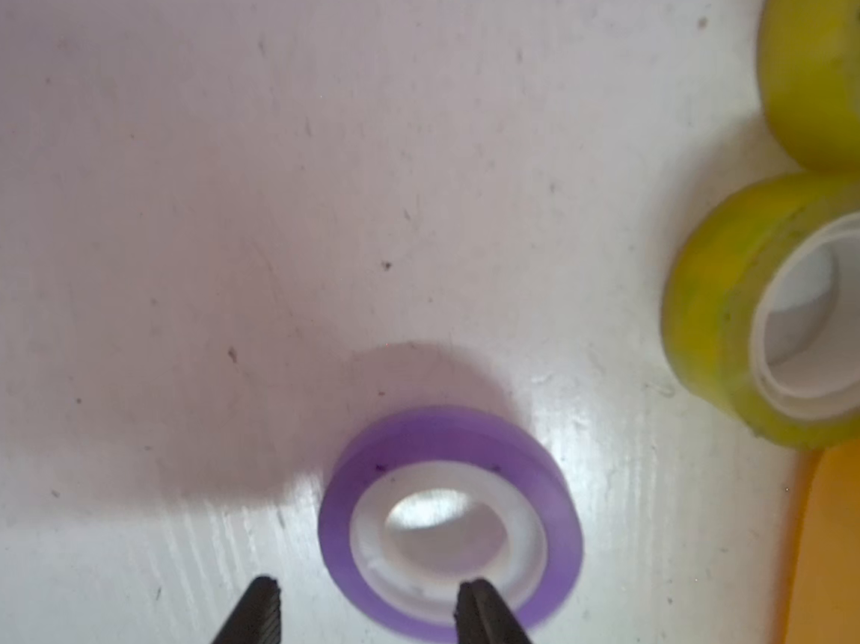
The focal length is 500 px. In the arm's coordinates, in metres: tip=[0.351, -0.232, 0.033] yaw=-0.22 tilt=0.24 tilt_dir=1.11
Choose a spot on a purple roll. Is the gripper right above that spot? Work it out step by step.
Purple roll: at (436, 451)
Where the gripper would land: (361, 561)
Offset right in the image ≈ 0.015 m
Offset up in the image ≈ 0.025 m
Image right, in the arm's axes = (cos(yaw), sin(yaw)) = (cos(-0.22), sin(-0.22)) = (0.976, -0.218)
Image up, in the arm's axes = (-sin(yaw), cos(yaw)) = (0.218, 0.976)
Move = offset right × image right + offset up × image up = 0.015 × (0.976, -0.218) + 0.025 × (0.218, 0.976) = (0.020, 0.021) m
Goal = tip + move = (0.351, -0.232) + (0.020, 0.021) = (0.371, -0.211) m
Length of the move = √(0.020² + 0.021²) = 0.029 m
Lined up (within 0.02 m)? 0.029 ≥ 0.02, so no
